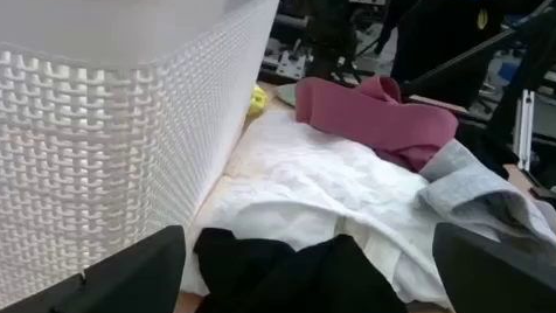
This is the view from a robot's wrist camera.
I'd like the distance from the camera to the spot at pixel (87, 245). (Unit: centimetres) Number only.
13.9
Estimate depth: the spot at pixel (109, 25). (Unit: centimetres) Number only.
9.6
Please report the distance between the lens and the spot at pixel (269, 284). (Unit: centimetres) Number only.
23.6
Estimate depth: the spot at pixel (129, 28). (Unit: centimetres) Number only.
9.9
